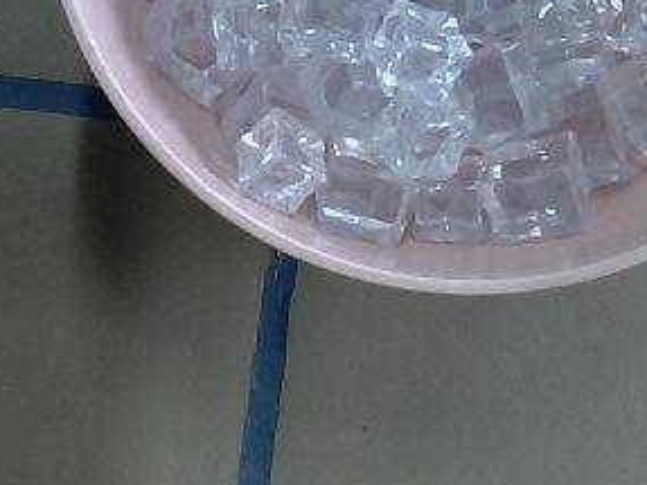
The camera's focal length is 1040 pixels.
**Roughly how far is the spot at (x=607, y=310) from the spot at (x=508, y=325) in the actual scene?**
Around 0.032 metres.

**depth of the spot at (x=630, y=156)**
Around 0.287 metres.

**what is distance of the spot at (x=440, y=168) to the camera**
Around 0.283 metres.

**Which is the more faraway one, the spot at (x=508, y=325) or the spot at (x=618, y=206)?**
The spot at (x=508, y=325).

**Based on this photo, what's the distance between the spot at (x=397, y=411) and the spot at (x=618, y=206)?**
Around 0.102 metres.

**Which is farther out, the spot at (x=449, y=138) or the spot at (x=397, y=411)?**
The spot at (x=397, y=411).

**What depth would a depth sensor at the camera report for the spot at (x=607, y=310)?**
Around 0.346 metres.

